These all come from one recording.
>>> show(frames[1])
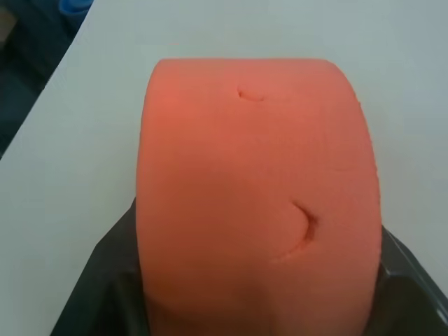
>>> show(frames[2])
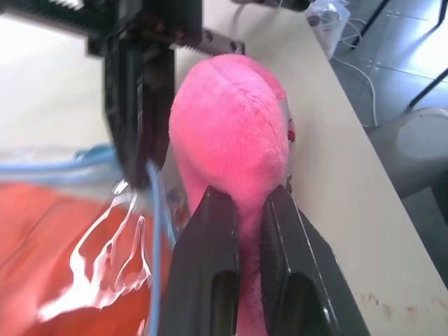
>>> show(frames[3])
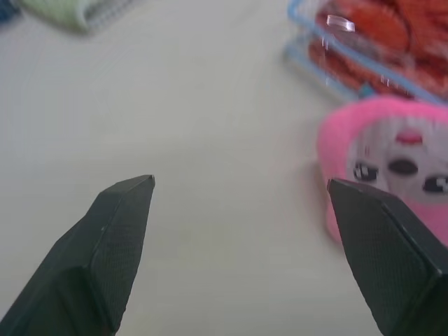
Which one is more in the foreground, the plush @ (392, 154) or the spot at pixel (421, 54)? plush @ (392, 154)
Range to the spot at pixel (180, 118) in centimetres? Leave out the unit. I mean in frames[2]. 8.7
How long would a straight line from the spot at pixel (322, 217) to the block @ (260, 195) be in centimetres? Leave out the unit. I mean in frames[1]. 1.4
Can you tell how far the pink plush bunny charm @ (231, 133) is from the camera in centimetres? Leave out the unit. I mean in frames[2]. 7.4
